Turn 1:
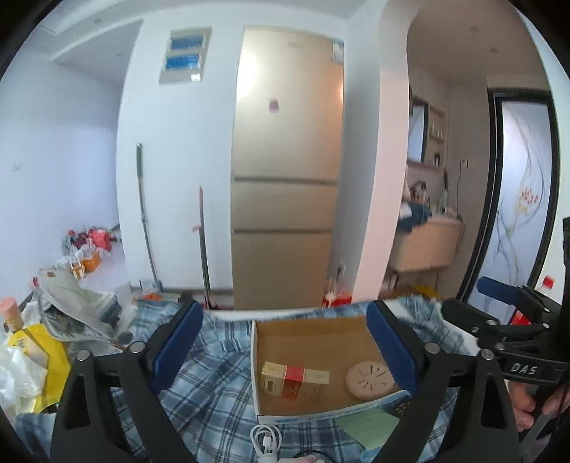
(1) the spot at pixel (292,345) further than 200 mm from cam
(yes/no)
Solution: yes
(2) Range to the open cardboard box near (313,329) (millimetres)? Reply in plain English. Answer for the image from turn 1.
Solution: From the lens, the open cardboard box near (313,329) is about 383 mm away.
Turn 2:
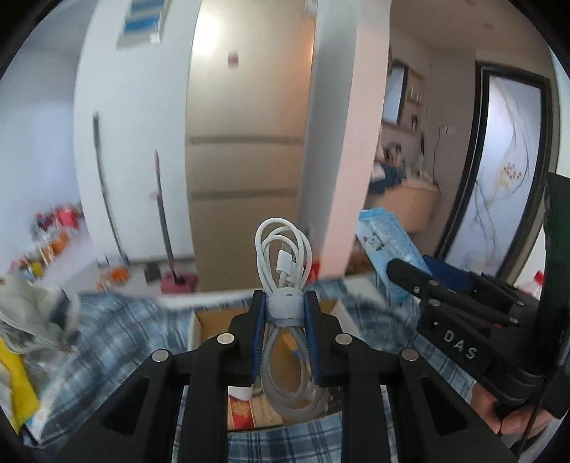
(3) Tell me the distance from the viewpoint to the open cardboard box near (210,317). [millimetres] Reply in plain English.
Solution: The camera sees the open cardboard box near (210,317) at a depth of 308 mm.
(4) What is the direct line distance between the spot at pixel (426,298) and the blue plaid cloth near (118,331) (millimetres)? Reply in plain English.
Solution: The distance from the spot at pixel (426,298) to the blue plaid cloth near (118,331) is 395 mm.
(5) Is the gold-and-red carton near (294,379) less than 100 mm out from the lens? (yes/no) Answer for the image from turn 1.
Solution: no
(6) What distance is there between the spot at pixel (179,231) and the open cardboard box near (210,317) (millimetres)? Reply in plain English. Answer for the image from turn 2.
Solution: A string stretched from the spot at pixel (179,231) to the open cardboard box near (210,317) would measure 1331 mm.
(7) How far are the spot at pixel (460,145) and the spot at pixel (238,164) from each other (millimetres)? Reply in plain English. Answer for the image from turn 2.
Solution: Taking depth into account, the spot at pixel (460,145) and the spot at pixel (238,164) are 1828 mm apart.
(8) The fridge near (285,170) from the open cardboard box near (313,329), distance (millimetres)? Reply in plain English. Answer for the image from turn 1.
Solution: The actual distance between the fridge near (285,170) and the open cardboard box near (313,329) is close to 769 mm.
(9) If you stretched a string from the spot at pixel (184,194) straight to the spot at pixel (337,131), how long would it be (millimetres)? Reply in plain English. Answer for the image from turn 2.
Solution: The distance of the spot at pixel (184,194) from the spot at pixel (337,131) is about 1050 mm.
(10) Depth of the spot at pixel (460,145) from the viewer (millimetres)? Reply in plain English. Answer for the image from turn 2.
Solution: Seen from the camera, the spot at pixel (460,145) lies at a depth of 1292 mm.
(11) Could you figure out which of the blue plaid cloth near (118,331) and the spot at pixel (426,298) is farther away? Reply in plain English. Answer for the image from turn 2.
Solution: Between the blue plaid cloth near (118,331) and the spot at pixel (426,298), the one lying at greater depth is the blue plaid cloth near (118,331).
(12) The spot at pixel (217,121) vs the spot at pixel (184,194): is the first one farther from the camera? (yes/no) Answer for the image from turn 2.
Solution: no
